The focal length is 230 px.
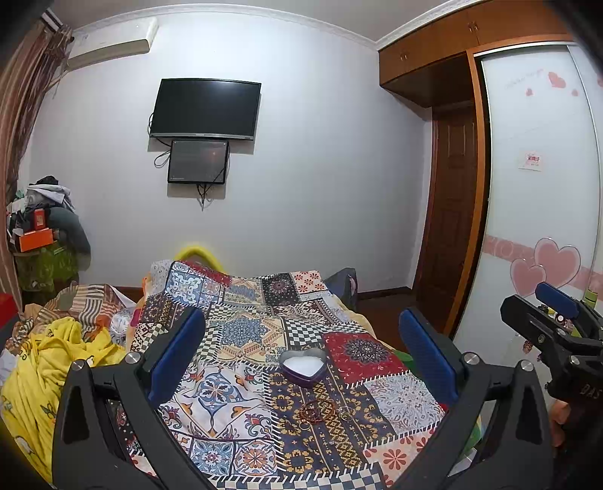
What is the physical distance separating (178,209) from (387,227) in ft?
5.879

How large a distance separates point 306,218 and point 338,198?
0.310 metres

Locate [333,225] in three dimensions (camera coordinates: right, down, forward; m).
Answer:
(0.251, -0.141, 1.870)

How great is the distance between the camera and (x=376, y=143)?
1.836m

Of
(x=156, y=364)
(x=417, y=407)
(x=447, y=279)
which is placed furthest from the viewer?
(x=447, y=279)

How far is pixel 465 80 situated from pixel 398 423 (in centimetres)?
205.6

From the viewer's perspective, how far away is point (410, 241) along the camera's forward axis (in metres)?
2.241

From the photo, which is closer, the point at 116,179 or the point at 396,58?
the point at 116,179

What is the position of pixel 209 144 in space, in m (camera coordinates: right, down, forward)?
(-0.607, -0.645, 1.337)

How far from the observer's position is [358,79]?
5.373ft

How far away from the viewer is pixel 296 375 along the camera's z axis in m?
0.401

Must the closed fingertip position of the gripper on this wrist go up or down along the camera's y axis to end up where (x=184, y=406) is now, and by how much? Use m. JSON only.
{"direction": "down", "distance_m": 0.226}

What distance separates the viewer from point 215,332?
543mm

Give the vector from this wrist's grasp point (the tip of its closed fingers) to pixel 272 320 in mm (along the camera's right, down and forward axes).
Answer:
(-83, 183, 493)

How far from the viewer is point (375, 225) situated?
2021 mm

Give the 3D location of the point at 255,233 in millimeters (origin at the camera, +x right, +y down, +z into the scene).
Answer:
(-340, -69, 1665)

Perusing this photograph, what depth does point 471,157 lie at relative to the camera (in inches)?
58.26

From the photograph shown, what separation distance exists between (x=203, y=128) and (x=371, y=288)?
6.601 feet

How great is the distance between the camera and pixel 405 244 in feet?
7.273

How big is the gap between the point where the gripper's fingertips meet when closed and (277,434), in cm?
28.6

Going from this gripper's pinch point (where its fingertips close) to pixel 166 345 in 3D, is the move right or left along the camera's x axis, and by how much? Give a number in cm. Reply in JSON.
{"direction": "left", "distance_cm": 5.5}

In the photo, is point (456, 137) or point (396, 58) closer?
point (396, 58)

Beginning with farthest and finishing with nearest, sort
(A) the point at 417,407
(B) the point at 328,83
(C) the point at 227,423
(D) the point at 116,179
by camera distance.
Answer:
1. (B) the point at 328,83
2. (D) the point at 116,179
3. (A) the point at 417,407
4. (C) the point at 227,423

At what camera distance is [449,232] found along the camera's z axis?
1.791m

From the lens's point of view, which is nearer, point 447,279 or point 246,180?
point 246,180

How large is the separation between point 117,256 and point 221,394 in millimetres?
1585

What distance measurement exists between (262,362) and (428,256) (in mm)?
2098
